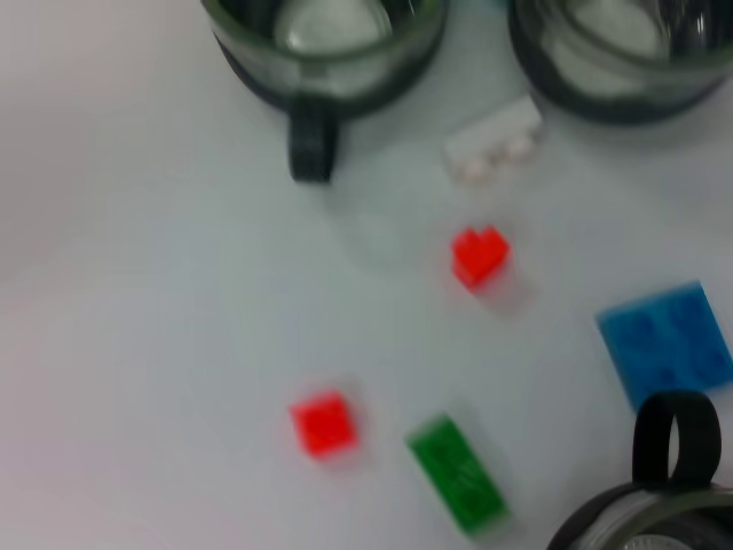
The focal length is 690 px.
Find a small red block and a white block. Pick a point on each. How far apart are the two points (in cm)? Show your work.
Small red block: at (323, 423), depth: about 21.9 cm
White block: at (494, 142), depth: about 23.5 cm
Offset across the image: about 10.8 cm
Depth offset = 23.5 - 21.9 = 1.6 cm
Total distance = sqrt(offset across the image^2 + depth offset^2) = sqrt(10.8^2 + 1.6^2) = 10.9 cm
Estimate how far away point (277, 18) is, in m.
0.251
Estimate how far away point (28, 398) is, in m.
0.222
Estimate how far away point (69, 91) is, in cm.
24.5
